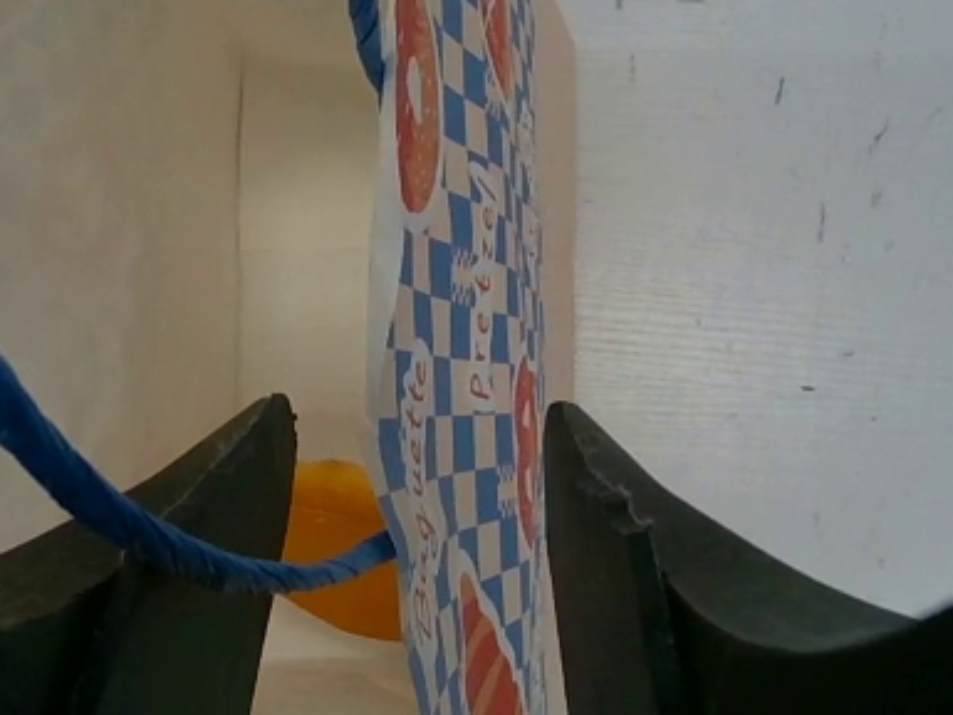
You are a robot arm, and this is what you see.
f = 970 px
Judging by the image, which way, down or up, should the bag at pixel <176, 209> go to reach the orange pastry at pixel <325, 518>?
Answer:
down
Would a person carrying the orange pastry at pixel <325, 518> over to the bag at pixel <176, 209> have to move it toward the right or the left side of the photo?
Answer:
left
Does moving the gripper forward 0.23 m result in the fingertips stopping short of the orange pastry at pixel <325, 518>?
Answer:
no
